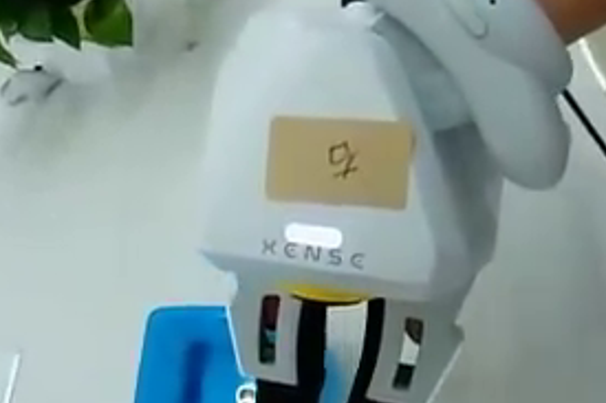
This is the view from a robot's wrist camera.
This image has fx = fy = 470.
Measure the straight-line distance from the blue tray seen at column 186, row 390 to the tan sticker seen at column 322, row 161. Use centimetres. A rough figure will do. -> Just about 28 centimeters.
The tan sticker seen at column 322, row 161 is how far from the camera? Use centimetres. A rough figure will do. -> Roughly 8 centimeters.
Is the tan sticker seen at column 322, row 161 small enough across to fit a 2.9 centimeters opening? -> Yes.
